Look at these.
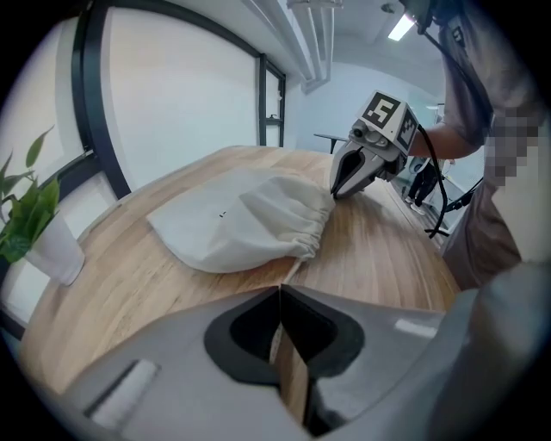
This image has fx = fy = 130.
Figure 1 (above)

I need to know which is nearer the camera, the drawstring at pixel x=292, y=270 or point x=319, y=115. the drawstring at pixel x=292, y=270
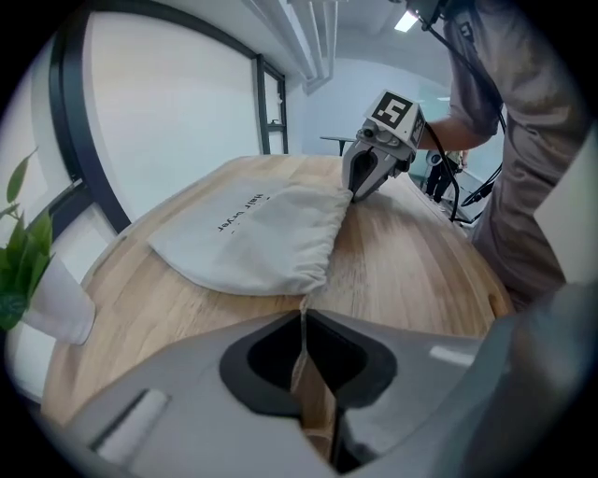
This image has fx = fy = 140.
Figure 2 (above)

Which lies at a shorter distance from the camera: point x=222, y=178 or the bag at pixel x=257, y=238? the bag at pixel x=257, y=238
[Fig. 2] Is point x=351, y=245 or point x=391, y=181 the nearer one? point x=351, y=245
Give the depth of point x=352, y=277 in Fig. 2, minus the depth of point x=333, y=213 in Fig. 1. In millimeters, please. -67 mm
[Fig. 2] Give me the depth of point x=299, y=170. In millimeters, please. 394 mm
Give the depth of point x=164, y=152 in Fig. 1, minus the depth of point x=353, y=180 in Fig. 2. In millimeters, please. 324 mm
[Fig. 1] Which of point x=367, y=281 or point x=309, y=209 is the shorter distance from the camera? point x=367, y=281
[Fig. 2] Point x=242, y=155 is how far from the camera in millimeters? 1168 mm
